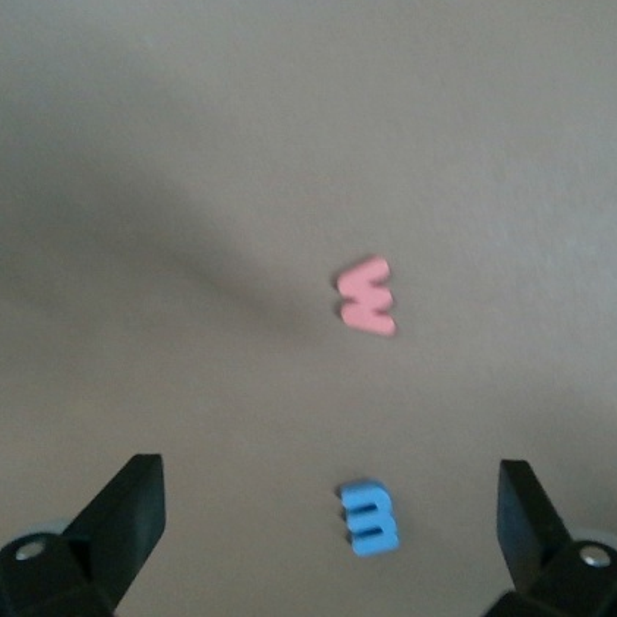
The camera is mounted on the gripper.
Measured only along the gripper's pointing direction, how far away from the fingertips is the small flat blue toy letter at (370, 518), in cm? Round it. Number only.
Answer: 11
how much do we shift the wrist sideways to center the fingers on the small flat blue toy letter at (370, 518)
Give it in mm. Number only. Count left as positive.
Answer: -11
